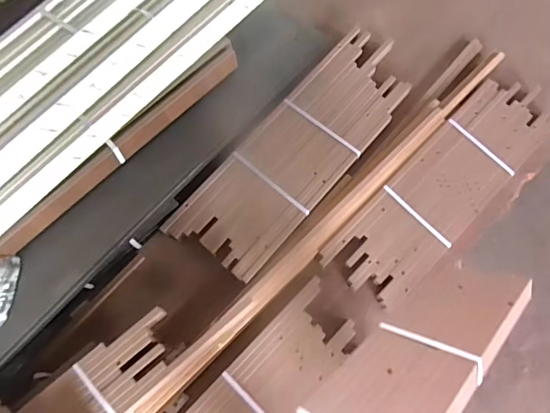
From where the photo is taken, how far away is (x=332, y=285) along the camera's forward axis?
1193 millimetres

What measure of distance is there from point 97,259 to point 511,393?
123.3cm

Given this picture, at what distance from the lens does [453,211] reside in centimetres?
124.7

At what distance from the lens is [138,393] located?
1021mm

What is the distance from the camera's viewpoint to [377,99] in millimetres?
1365

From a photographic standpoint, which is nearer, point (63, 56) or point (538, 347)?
point (63, 56)

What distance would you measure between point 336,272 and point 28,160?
808mm

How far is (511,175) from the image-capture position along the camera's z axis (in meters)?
1.284

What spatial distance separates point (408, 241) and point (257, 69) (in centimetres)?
67.0

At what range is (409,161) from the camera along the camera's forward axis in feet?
4.239

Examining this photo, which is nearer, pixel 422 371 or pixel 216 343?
pixel 422 371

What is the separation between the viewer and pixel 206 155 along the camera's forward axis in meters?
1.251

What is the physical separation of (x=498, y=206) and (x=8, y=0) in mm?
1422

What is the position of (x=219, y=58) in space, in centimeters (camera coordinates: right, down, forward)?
(-14.6, -40.1, 120.4)

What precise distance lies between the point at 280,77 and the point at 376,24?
44.7 cm

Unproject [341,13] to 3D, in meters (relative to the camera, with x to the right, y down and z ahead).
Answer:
(0.236, -0.675, 1.532)

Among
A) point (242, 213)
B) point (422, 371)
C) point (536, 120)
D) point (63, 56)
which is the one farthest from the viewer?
point (536, 120)

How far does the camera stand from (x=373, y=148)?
131.0 cm

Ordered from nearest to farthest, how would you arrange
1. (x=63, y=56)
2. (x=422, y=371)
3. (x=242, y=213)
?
(x=422, y=371) < (x=63, y=56) < (x=242, y=213)

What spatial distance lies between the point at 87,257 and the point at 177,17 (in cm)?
65.1

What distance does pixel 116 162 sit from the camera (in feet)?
3.707

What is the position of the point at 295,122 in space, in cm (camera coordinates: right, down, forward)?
(6.6, -25.2, 132.0)

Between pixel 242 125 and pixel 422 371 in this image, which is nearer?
pixel 422 371
